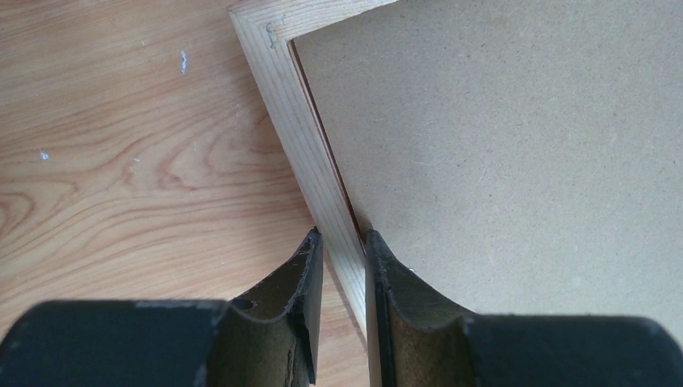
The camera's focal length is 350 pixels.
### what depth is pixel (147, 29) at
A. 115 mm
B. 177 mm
A. 115 mm

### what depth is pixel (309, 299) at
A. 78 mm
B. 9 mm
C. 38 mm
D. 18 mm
A. 78 mm

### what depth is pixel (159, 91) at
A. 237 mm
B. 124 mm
B. 124 mm

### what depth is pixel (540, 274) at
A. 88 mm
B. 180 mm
B. 180 mm

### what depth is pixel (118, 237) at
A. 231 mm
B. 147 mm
B. 147 mm

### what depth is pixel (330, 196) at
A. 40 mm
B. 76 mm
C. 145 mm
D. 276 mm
C. 145 mm

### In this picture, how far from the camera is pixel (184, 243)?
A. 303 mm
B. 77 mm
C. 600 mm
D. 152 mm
D. 152 mm

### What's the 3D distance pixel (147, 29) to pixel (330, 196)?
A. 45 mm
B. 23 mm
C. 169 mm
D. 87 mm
D. 87 mm

